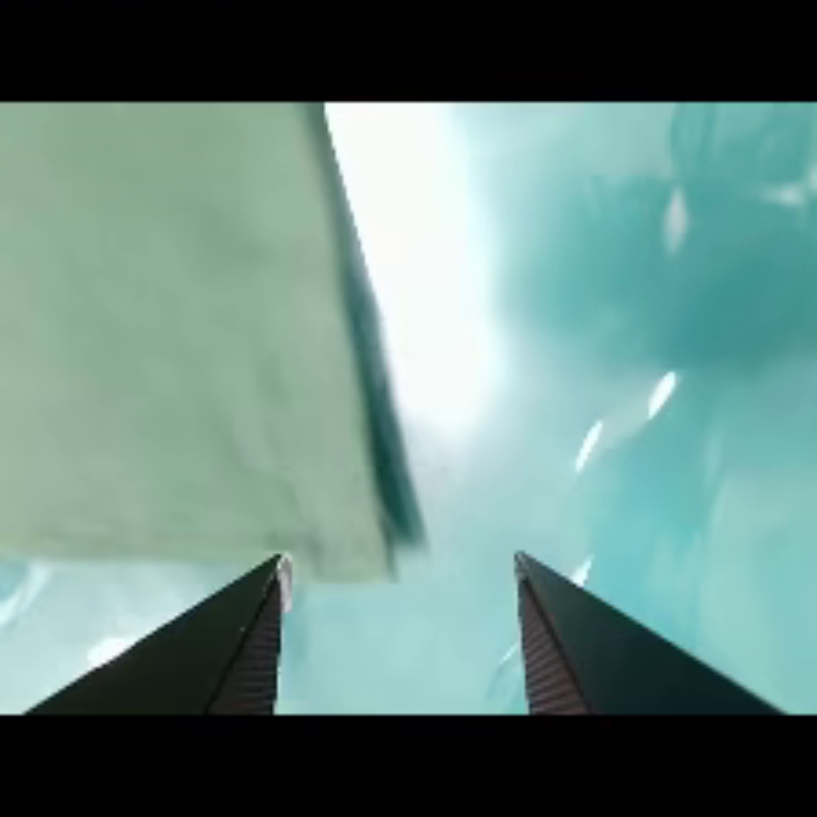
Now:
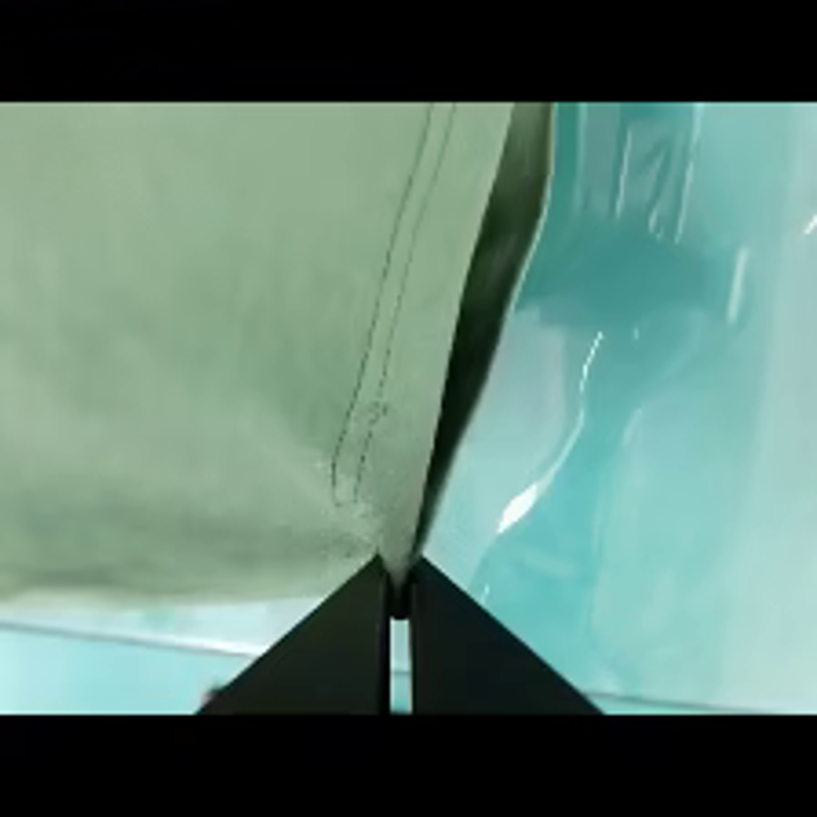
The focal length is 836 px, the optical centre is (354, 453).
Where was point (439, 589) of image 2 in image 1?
on the gripper
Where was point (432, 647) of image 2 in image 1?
on the gripper
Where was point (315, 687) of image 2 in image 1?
on the gripper
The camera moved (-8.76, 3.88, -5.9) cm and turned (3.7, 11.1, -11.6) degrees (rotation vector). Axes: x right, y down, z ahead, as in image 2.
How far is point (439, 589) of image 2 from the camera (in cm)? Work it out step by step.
In image 1: it moves with the camera, so can't triangulate
Estimated depth ≈ 14.9 cm
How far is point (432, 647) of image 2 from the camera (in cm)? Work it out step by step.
In image 1: it moves with the camera, so can't triangulate
Estimated depth ≈ 12.8 cm
